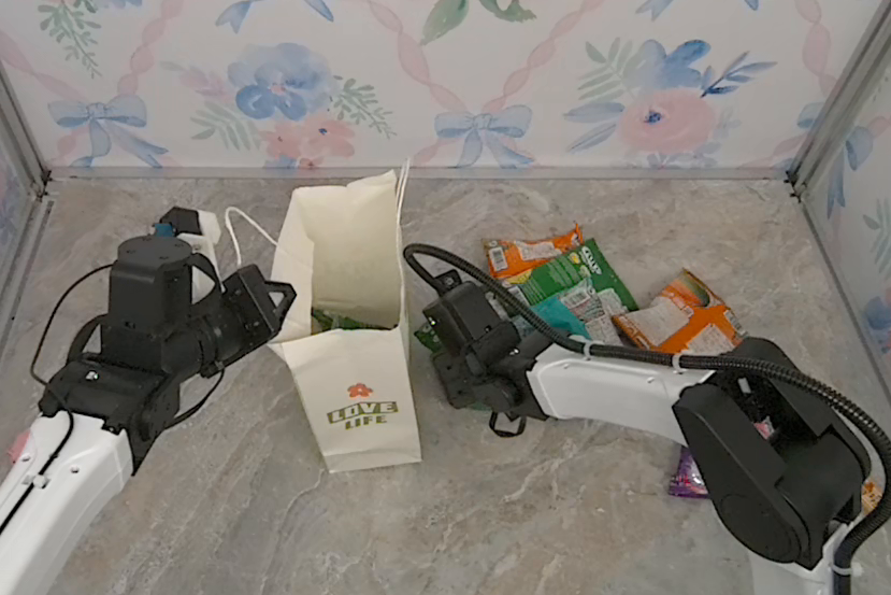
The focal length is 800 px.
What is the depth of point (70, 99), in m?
1.163
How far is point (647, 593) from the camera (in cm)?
84.7
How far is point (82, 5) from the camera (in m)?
1.048
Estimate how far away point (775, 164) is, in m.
1.264
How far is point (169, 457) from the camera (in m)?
0.942
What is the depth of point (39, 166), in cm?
124.1
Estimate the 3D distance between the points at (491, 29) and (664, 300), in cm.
42.4
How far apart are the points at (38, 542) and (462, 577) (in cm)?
51.4
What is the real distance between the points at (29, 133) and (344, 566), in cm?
78.4
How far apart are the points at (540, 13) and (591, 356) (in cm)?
56.7
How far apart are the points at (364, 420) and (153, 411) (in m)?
0.320
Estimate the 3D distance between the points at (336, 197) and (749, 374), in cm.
44.9
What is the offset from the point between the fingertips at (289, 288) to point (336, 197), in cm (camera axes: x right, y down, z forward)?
4.5, -9.6, 6.3
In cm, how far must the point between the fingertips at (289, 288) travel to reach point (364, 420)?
16.6
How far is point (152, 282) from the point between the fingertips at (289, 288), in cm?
23.3
